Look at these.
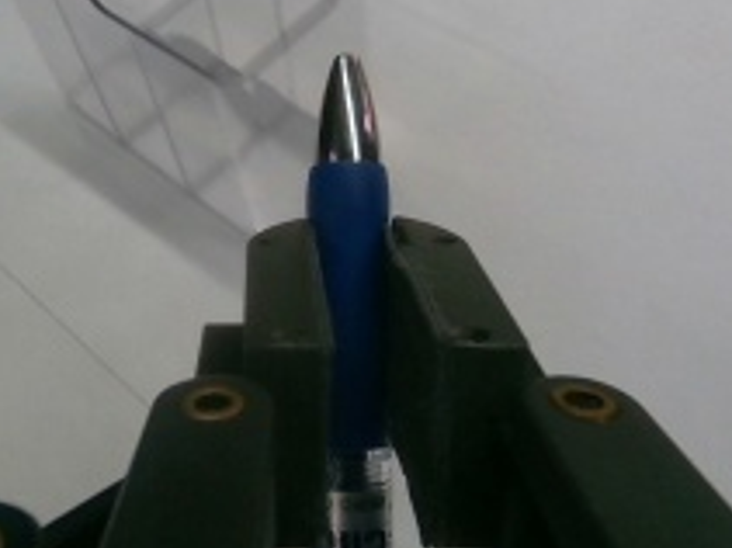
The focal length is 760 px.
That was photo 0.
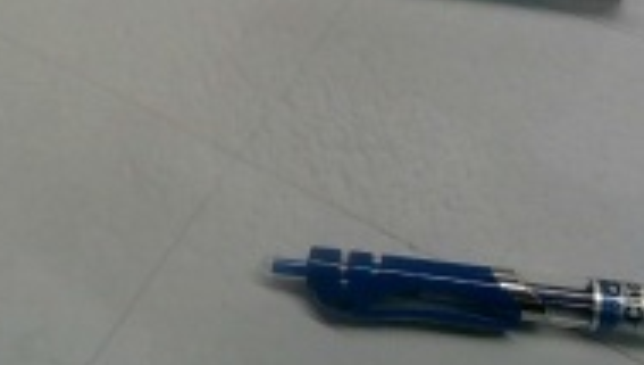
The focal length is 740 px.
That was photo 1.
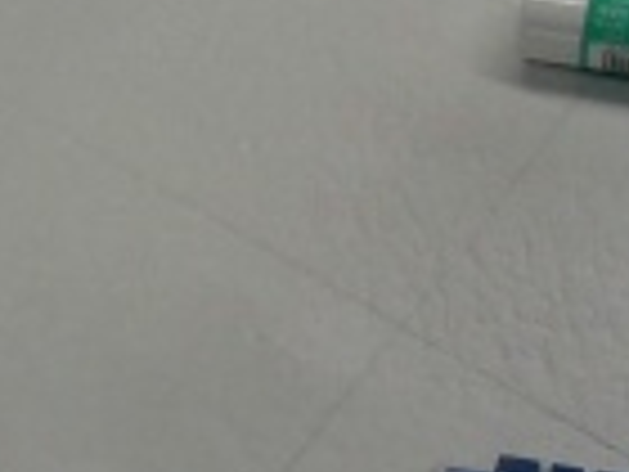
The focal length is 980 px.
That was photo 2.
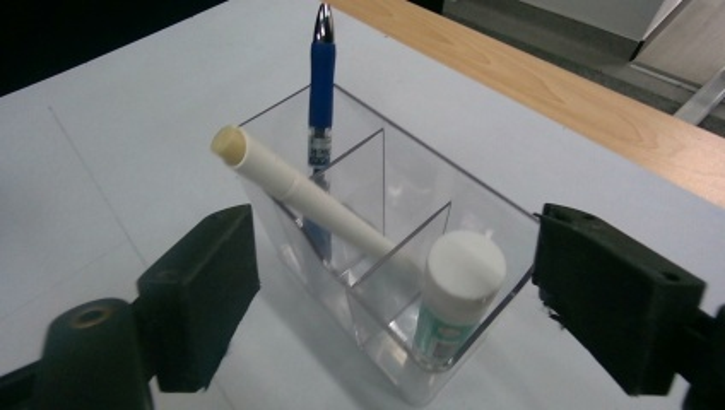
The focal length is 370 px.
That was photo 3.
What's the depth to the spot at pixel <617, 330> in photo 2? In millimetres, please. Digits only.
198
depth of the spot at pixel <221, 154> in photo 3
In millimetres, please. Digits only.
115
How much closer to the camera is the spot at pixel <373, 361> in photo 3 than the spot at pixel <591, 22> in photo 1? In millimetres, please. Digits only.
35
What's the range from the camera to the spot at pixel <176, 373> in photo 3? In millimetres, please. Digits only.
66
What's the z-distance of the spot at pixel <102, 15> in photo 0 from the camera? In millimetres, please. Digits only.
213
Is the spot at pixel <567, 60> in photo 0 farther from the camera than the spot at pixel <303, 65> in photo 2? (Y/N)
Y.
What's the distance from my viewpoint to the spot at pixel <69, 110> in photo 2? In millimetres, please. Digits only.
257
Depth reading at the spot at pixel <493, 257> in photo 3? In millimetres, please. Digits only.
125
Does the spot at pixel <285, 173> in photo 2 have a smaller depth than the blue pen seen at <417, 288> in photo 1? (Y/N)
N.
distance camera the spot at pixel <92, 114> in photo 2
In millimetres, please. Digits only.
255
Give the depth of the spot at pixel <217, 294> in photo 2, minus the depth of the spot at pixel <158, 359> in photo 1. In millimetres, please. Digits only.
29
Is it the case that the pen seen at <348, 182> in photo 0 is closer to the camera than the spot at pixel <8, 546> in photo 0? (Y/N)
N.
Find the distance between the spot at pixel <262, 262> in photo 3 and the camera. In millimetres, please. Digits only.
239
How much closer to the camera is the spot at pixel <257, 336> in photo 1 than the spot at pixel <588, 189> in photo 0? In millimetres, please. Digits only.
90
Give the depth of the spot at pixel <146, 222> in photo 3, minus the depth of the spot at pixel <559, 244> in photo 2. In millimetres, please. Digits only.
51
